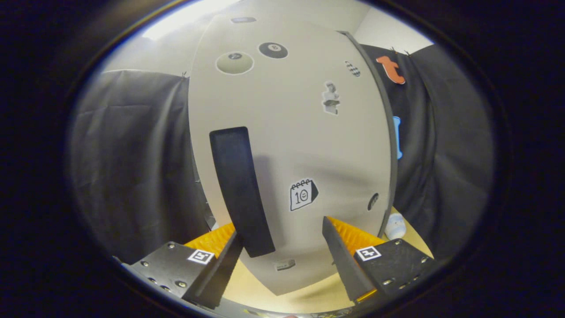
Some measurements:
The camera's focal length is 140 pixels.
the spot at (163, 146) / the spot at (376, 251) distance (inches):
30
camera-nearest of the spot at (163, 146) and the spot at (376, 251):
spot at (376, 251)
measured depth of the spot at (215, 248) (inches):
3
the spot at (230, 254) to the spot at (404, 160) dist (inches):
42
